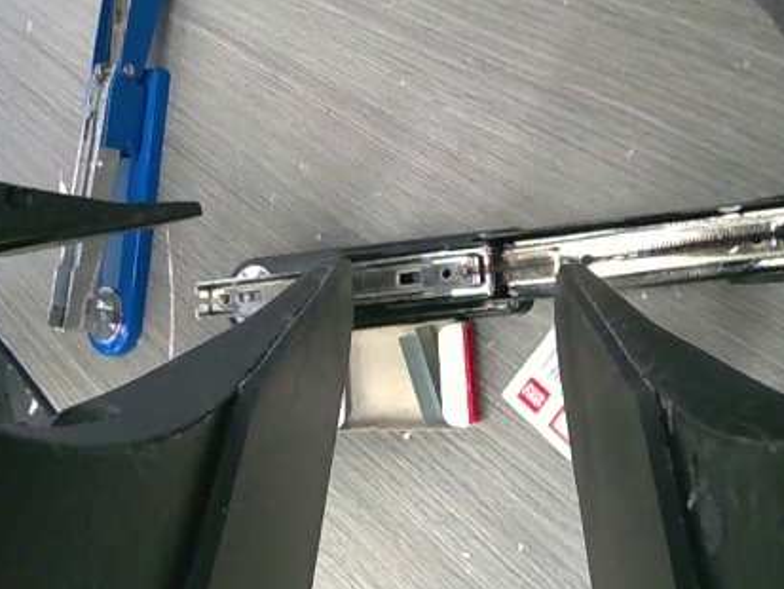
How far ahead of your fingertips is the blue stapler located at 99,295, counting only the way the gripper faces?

12.3 centimeters

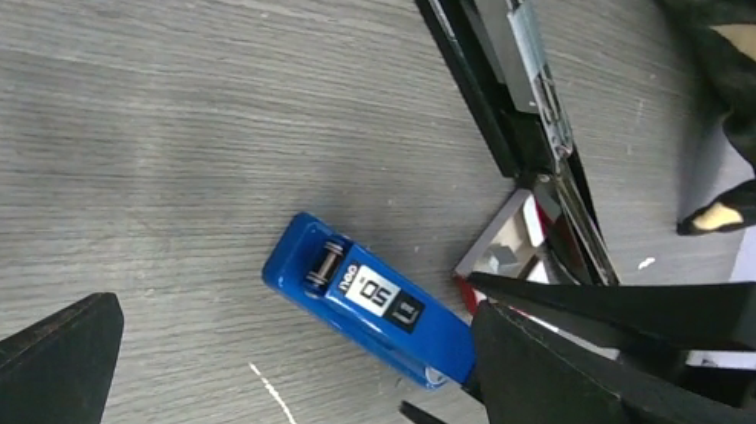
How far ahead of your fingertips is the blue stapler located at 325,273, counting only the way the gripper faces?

4.7 centimeters

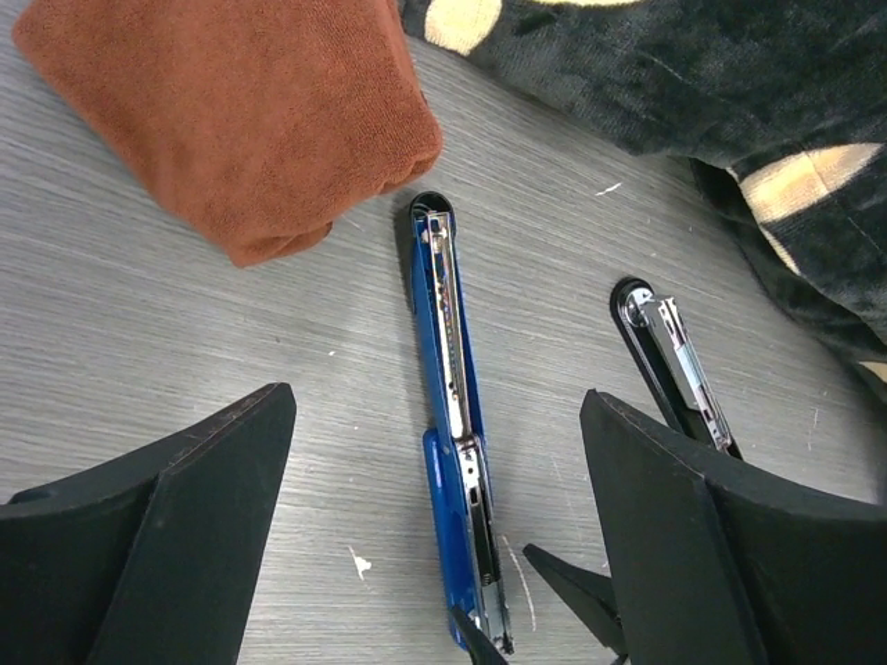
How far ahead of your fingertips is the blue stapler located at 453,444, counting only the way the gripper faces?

6.8 centimeters

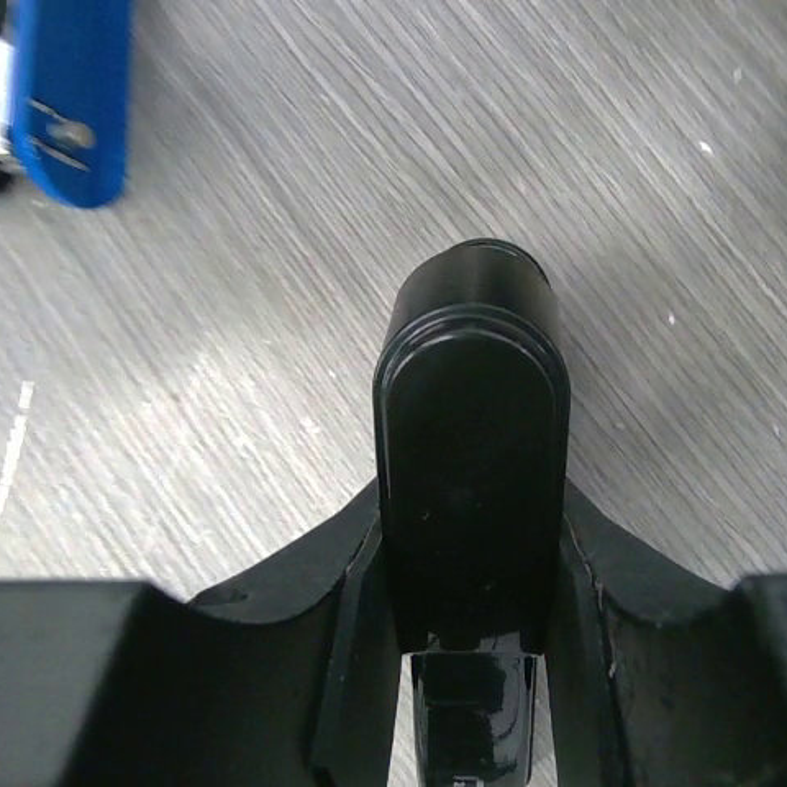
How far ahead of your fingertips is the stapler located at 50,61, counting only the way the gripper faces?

10.7 centimeters

